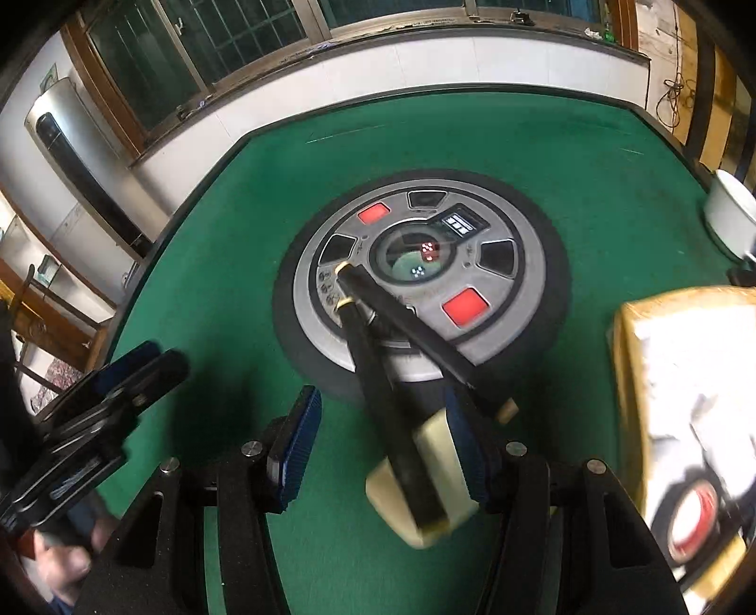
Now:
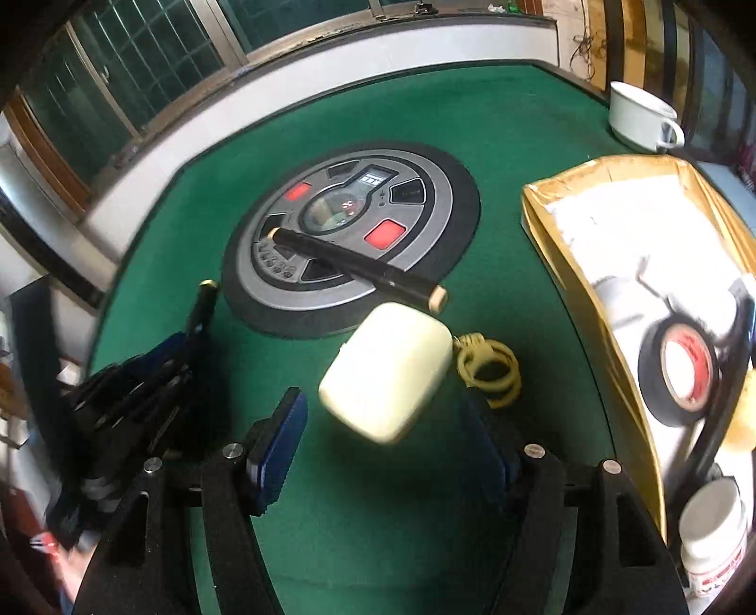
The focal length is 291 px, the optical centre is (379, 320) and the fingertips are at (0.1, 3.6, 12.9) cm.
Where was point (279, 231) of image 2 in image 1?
[346, 267]
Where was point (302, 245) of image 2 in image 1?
[371, 295]
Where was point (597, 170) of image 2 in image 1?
[694, 296]
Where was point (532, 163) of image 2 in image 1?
[624, 250]
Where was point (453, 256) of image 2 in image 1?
[531, 357]
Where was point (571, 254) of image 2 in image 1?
[644, 399]
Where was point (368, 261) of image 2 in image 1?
[445, 345]
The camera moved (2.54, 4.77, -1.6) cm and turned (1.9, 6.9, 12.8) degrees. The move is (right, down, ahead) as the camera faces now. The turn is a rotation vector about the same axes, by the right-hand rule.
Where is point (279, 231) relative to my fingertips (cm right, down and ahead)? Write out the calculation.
Same point in image 1: (346, 267)
Lens distortion: too large to triangulate
Depth ~ 21.5 cm
Right of the camera ~ -8.0 cm
Down from the camera ~ -7.1 cm
Offset = (right, down, depth) - fingertips = (-8.0, -7.1, 21.5) - (0.1, 3.6, 12.9) = (-8.1, -10.7, 8.6) cm
Is that point where the fingertips would close? no
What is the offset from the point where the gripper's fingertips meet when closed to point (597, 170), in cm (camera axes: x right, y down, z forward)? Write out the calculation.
Same point in image 1: (694, 296)
Lens distortion: too large to triangulate
Depth ~ 12.9 cm
Right of the camera ~ 14.1 cm
Down from the camera ~ -9.7 cm
Offset = (right, down, depth) - fingertips = (14.1, -9.7, 12.9) - (0.1, 3.6, 12.9) = (14.0, -13.3, 0.0) cm
Is that point where the fingertips would close? no
